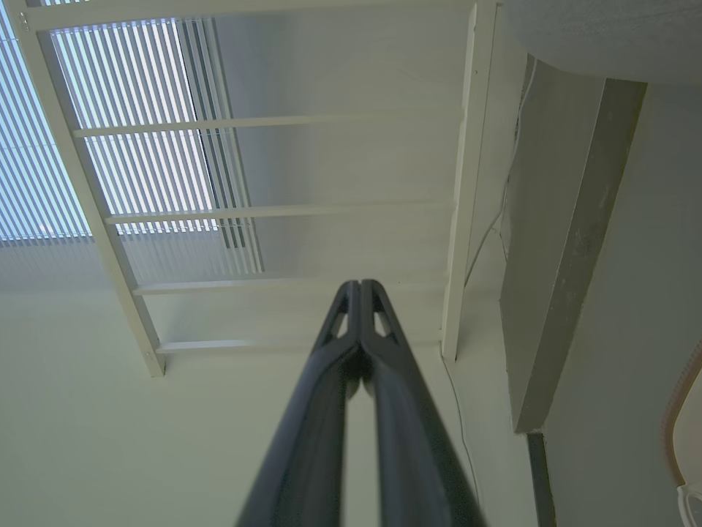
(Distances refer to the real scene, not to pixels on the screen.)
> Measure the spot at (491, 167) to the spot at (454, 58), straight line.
Approx. 282 mm.
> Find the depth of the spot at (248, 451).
Approx. 956 mm.
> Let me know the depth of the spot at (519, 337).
Approx. 917 mm.
